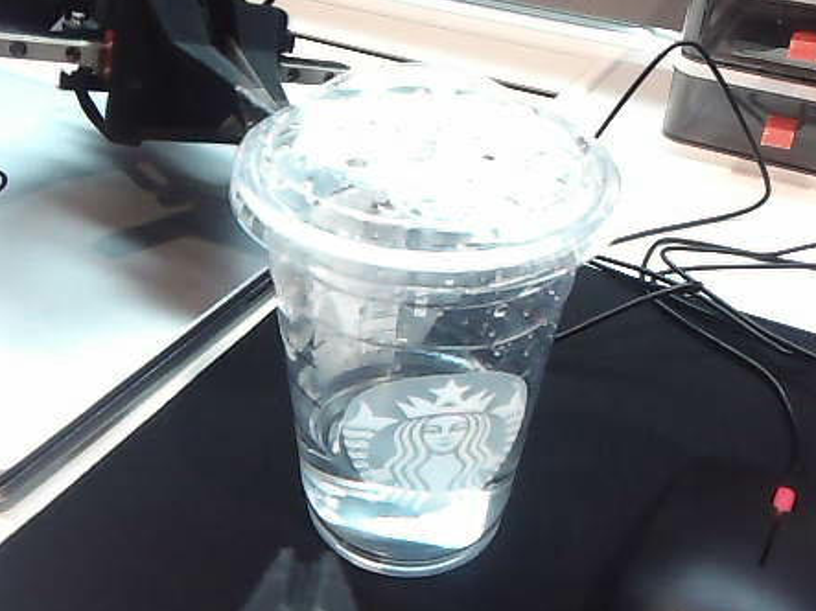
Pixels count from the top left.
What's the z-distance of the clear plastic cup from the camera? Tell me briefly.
I'd say 178 mm.

